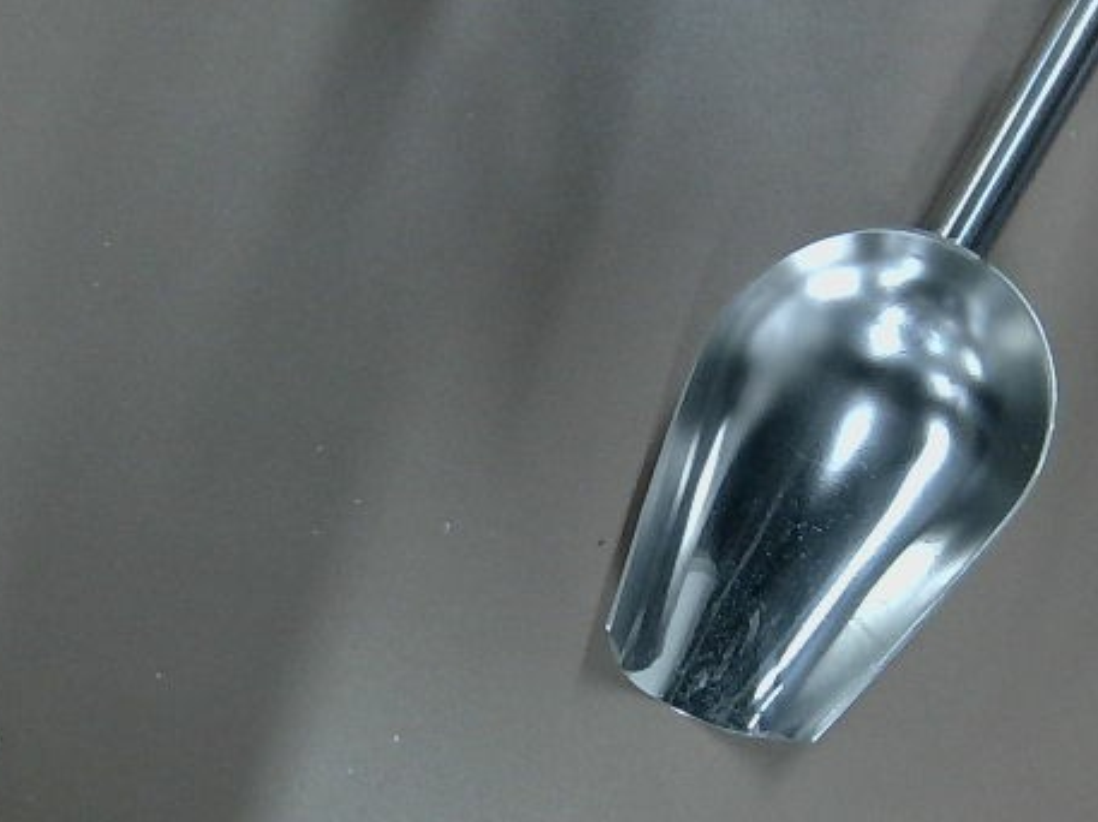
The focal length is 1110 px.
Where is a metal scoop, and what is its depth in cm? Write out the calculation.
Pixel: (863, 421)
Opposite edges: (778, 265), (1053, 403)
Size in pixels = √((1053 - 778)² + (403 - 265)²) = 308 px
Physical size ≈ 8.1 cm
Depth = focal length · physical size / size in pixels = 1110 · 8.1 / 308 = 29.2 cm
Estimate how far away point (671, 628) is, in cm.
32.2
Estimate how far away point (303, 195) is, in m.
0.321
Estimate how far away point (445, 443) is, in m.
0.326
